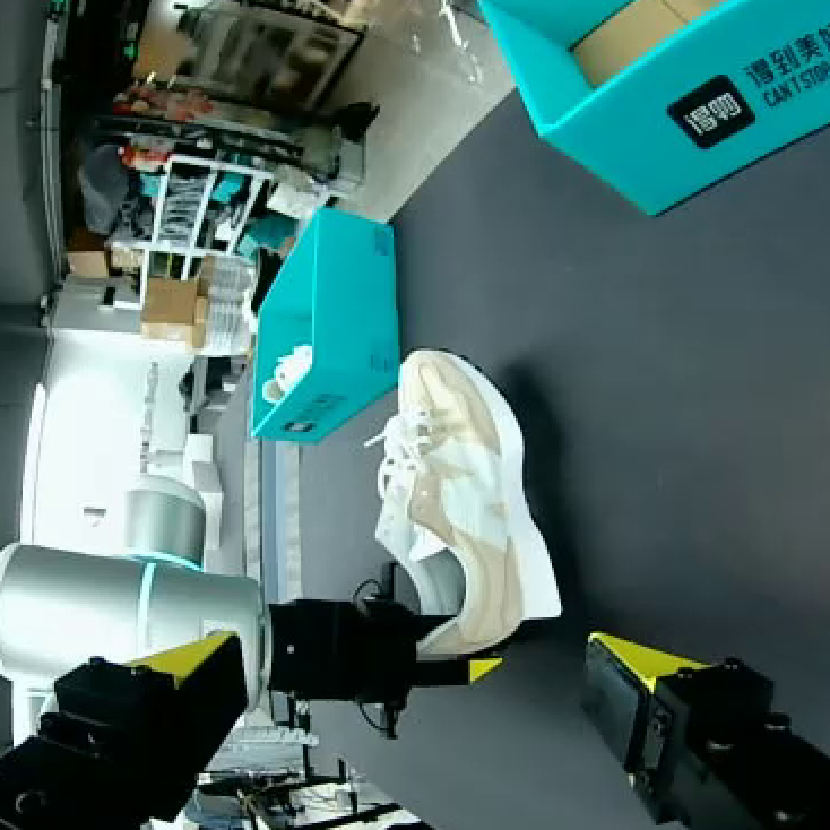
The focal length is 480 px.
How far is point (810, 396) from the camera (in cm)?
22.9
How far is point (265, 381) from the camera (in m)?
0.952
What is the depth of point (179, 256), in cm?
397.0
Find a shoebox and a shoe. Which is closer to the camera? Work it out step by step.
Shoebox: at (659, 93), depth ≈ 20.3 cm
Shoe: at (453, 442), depth ≈ 39.8 cm
Compare the depths: 20.3 < 39.8
Closer: shoebox
